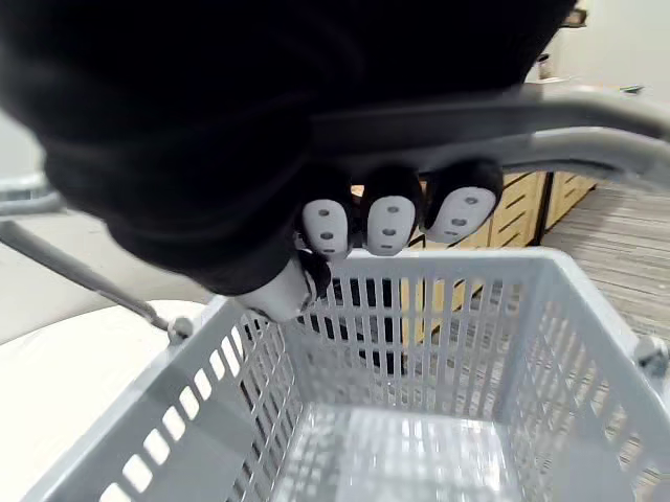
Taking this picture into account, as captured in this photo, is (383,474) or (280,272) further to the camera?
(383,474)

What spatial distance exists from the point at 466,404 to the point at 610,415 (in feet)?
0.62

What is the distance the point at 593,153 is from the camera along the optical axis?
0.211ft

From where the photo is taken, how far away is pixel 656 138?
61 mm

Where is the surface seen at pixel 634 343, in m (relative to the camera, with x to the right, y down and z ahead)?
(0.133, 0.035, 0.134)

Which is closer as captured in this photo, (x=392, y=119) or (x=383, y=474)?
(x=392, y=119)

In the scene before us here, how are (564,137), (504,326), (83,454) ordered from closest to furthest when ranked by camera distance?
(564,137) → (83,454) → (504,326)

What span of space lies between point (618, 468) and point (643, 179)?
0.14 metres

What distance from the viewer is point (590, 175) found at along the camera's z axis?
2.77 inches

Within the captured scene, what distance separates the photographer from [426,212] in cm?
8.6

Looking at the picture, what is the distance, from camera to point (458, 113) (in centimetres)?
6.3

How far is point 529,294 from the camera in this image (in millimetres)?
245

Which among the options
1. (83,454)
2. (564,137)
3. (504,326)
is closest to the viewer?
(564,137)

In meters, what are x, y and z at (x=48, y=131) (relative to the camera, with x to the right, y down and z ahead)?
(-0.041, -0.020, 0.046)

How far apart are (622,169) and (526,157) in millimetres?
19

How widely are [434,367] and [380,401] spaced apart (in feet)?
0.23

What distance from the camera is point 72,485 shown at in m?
0.11

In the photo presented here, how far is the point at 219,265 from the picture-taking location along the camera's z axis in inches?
2.58

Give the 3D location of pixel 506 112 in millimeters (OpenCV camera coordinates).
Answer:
(35, -30, 62)

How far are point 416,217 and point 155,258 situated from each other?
0.196 feet

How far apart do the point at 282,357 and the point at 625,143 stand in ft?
0.98

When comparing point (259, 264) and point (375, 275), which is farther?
point (375, 275)

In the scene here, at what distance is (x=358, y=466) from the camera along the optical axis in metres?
0.30
